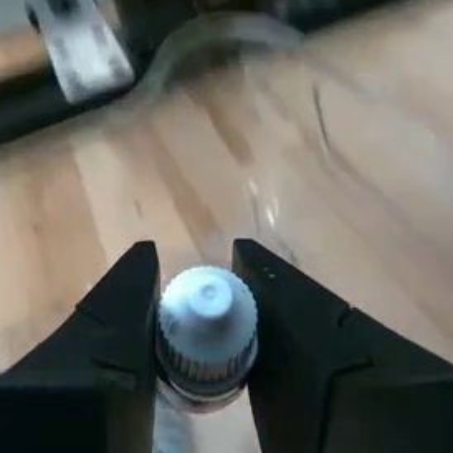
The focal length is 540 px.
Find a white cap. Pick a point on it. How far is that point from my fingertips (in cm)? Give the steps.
Where the fingertips would meet: at (200, 260), depth ≈ 11.0 cm
White cap: at (205, 334), depth ≈ 7.2 cm
Ahead = object depth - fingertip depth = 7.2 - 11.0 = -3.8 cm
Right of the fingertips ≈ -0.3 cm
Down from the fingertips ≈ 0.3 cm
Total distance = √(ahead² + right² + down²) = √((-3.8)² + (-0.3)² + 0.3²) = 3.8 cm
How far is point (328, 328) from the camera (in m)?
0.068
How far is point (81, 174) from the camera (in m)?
0.334
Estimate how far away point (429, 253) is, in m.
0.240
